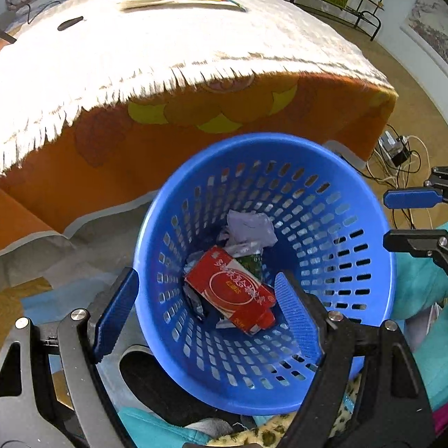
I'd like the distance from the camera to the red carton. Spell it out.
twelve inches
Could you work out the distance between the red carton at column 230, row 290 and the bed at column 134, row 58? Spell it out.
twelve inches
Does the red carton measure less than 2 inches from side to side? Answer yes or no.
no
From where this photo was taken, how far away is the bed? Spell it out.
five inches
